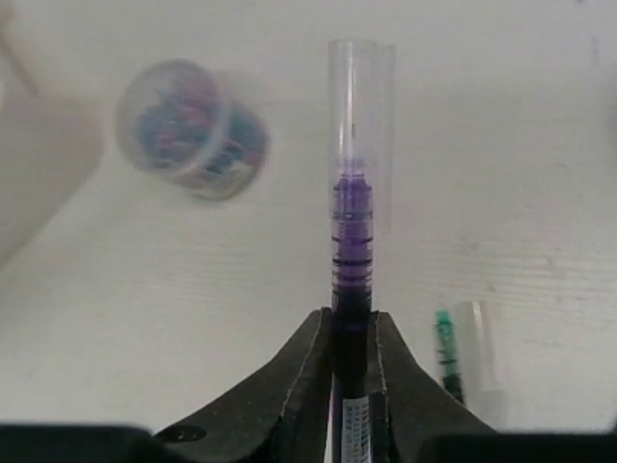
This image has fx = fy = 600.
The depth of the surface at 282,102 is 34.1 cm.
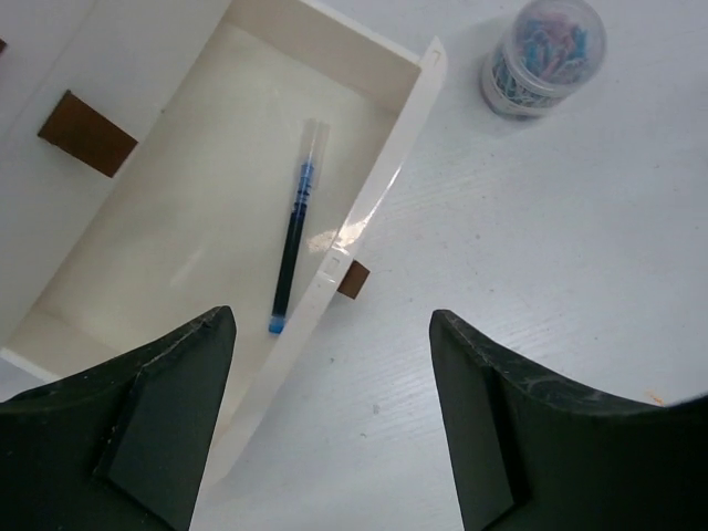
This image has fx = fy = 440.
The depth of the surface at 310,216 is 29.8 cm.
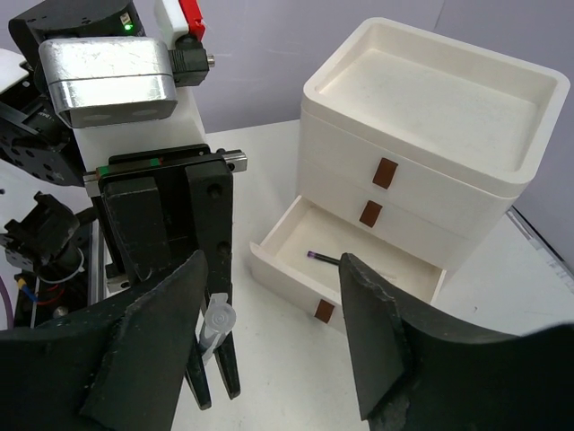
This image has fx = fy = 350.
The depth of the surface at 54,241 is 44.4 cm.
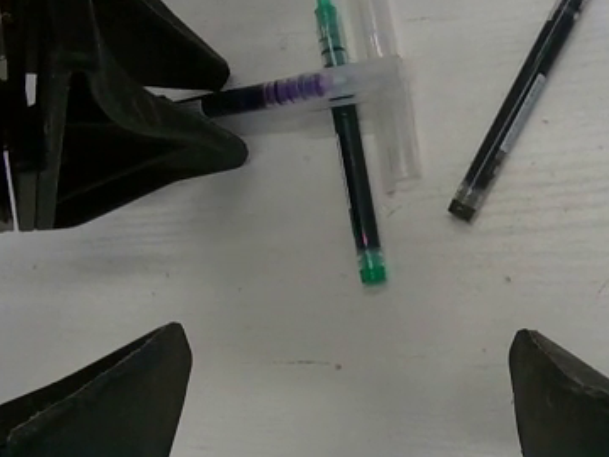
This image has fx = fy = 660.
The depth of the surface at 560,374 is 10.8 cm.
